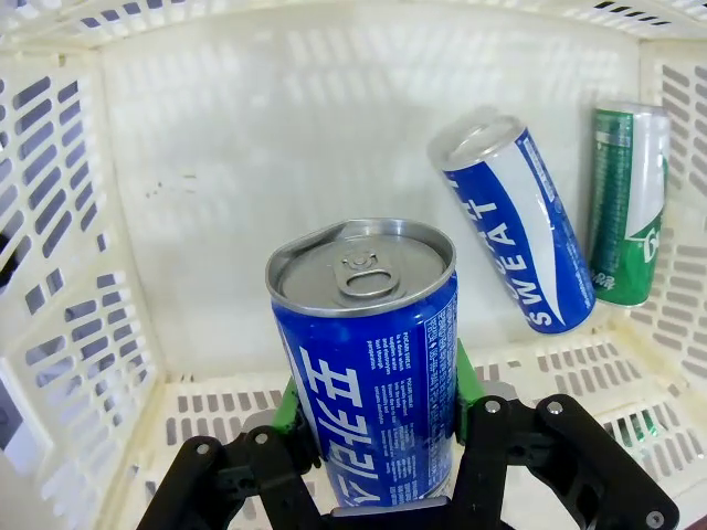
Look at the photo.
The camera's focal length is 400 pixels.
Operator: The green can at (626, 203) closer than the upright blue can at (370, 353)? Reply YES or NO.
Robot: NO
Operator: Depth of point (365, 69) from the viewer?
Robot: about 20.2 centimetres
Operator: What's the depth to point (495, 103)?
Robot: about 21.5 centimetres
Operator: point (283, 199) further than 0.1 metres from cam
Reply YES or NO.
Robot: YES
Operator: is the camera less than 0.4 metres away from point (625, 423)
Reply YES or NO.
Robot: YES
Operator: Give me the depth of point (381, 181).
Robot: about 23.0 centimetres
